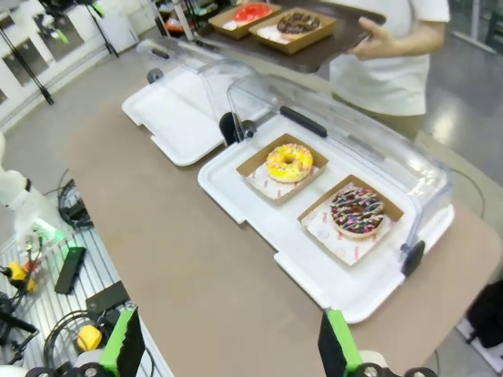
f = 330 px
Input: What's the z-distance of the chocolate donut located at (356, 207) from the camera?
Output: 52.3 cm
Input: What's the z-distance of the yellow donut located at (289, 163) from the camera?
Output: 64.6 cm
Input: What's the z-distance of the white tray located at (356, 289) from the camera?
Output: 47.8 cm
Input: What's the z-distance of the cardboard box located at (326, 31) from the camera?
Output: 53.6 cm
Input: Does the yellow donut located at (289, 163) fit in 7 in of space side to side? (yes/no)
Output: yes
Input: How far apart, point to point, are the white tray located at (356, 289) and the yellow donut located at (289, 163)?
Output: 28.9 cm
